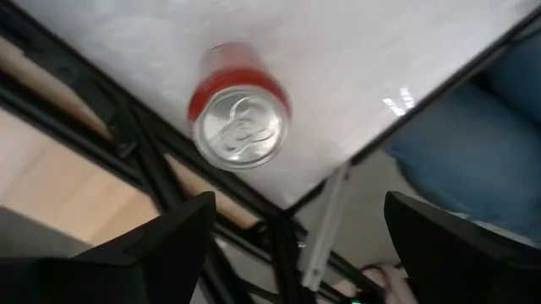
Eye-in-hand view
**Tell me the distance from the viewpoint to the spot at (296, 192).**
13.9 inches.

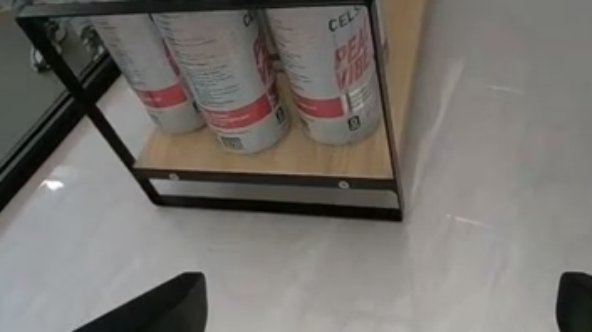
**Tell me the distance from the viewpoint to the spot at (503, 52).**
18.0 inches.

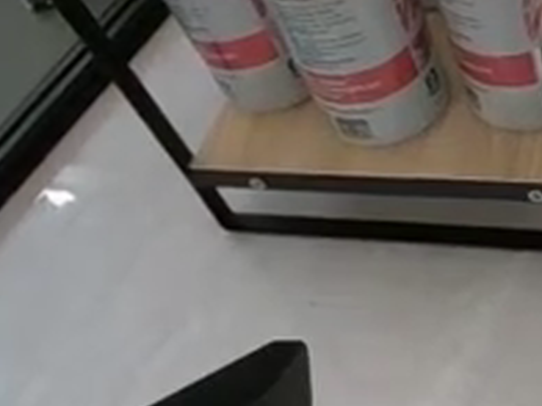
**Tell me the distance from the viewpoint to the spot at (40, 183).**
21.0 inches.

